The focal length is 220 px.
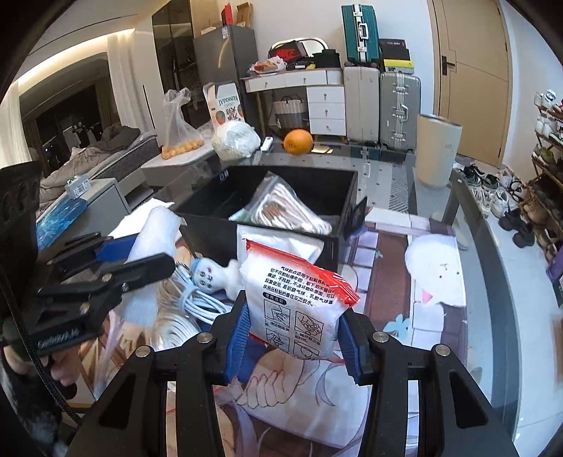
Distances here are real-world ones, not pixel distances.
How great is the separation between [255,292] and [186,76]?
2959 mm

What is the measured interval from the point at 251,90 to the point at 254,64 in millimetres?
331

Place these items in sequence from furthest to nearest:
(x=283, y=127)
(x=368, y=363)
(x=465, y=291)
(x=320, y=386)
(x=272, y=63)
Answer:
(x=283, y=127) > (x=272, y=63) > (x=465, y=291) > (x=320, y=386) > (x=368, y=363)

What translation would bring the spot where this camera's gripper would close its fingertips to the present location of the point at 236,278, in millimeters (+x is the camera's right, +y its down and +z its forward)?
(-51, -6, 59)

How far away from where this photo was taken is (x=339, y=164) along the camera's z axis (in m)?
0.423

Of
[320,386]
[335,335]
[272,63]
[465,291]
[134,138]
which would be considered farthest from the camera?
[272,63]

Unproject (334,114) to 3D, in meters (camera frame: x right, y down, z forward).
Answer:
(0.378, -1.133, 1.628)

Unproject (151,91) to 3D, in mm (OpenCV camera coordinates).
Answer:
(-2023, -2192, 2026)

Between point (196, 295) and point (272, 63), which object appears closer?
point (196, 295)

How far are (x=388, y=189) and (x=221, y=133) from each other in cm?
41.2

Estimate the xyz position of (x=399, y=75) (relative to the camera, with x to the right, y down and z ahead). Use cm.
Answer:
(83.6, -131.0, 113.0)

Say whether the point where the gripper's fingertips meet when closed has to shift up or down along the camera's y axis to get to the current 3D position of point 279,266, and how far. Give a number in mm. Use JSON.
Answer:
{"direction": "up", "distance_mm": 26}

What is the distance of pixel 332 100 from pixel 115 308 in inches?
77.91

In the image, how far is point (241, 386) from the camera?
0.457 ft

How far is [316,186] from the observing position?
0.824 ft

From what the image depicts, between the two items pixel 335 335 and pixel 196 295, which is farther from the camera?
pixel 196 295

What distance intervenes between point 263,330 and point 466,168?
1819mm

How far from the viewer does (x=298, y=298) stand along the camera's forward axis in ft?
0.286

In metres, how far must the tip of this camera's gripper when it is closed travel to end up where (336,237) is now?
0.054

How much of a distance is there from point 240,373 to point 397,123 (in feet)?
6.190

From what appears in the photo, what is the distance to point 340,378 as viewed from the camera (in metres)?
0.138

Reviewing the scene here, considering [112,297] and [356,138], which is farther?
[356,138]

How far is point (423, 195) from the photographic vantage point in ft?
1.024

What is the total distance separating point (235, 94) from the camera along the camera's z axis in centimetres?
102.6

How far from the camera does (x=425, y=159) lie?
11.70 inches

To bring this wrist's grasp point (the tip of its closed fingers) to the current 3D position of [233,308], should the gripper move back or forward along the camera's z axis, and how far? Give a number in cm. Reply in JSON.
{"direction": "back", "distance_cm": 3.1}

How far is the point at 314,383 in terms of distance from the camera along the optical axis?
138mm
